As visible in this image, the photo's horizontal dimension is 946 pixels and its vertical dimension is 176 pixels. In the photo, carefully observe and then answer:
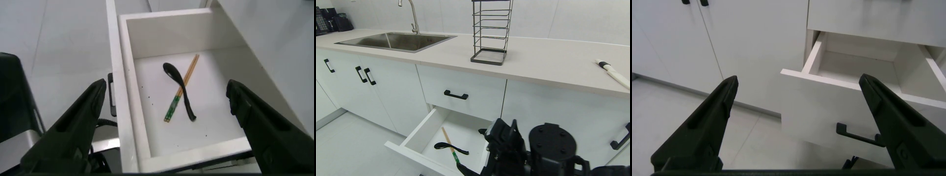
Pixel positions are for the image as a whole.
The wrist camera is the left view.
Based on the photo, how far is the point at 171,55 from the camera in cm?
48.4

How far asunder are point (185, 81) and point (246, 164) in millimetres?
235

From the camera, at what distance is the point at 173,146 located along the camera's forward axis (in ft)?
1.169

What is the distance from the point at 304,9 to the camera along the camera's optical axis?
188mm

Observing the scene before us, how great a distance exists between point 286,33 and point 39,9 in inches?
42.73

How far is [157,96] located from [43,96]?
0.746 metres

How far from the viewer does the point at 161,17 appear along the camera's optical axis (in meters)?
0.378

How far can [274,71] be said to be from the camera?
8.98 inches

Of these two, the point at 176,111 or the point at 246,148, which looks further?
the point at 176,111

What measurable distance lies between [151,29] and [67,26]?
0.758m

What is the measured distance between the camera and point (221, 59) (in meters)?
0.479

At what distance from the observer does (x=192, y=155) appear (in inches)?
8.69

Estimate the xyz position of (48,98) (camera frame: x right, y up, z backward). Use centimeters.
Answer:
(-57.7, -6.0, -85.5)

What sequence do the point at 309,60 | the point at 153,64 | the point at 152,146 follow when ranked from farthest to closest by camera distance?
the point at 153,64
the point at 152,146
the point at 309,60

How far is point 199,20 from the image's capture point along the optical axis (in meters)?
0.404

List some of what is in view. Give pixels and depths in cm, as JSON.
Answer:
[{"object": "open white drawer", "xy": [128, 73], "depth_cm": 29.0}]

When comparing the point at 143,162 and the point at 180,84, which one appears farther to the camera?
the point at 180,84

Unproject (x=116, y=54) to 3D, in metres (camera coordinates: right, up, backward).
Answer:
(-0.068, 0.057, -0.272)
